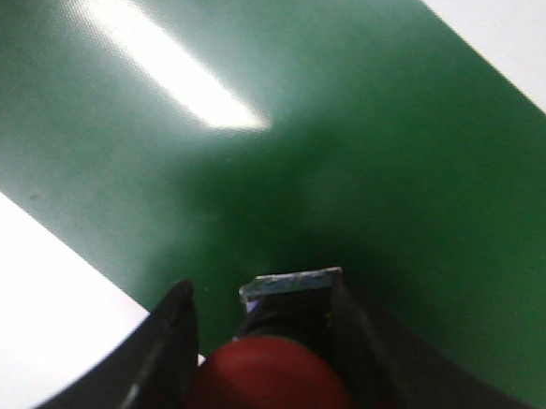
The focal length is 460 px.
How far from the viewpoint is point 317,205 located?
0.167 meters

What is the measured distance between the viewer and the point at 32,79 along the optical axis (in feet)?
0.520

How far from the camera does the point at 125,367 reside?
0.076 m

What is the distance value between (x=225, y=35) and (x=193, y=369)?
0.110 m

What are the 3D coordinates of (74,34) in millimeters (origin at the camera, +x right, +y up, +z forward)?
(-69, 59, 157)

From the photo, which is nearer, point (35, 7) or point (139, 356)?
point (139, 356)

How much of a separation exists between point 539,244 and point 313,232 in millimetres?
81

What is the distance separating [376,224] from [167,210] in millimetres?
76

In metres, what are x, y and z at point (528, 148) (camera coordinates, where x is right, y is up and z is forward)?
(0.090, 0.020, 0.166)

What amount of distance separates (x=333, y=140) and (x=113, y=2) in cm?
9.0

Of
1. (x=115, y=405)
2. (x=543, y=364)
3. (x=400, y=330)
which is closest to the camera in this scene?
(x=115, y=405)

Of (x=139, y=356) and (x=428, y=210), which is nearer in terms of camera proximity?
(x=139, y=356)

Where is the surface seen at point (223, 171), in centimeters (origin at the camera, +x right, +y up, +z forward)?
(-1.8, 1.2, 16.4)

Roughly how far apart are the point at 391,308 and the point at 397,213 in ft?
0.115

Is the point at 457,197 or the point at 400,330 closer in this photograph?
the point at 400,330

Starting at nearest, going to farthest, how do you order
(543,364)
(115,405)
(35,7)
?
(115,405) → (35,7) → (543,364)

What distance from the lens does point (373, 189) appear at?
0.166 meters

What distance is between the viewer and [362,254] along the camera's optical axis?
0.169 metres

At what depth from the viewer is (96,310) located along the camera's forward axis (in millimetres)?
242

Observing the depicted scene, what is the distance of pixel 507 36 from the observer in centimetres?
22.7

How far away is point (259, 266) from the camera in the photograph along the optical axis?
0.169 m

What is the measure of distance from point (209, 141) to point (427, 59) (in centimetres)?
8.1

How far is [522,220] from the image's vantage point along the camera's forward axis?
0.169 metres
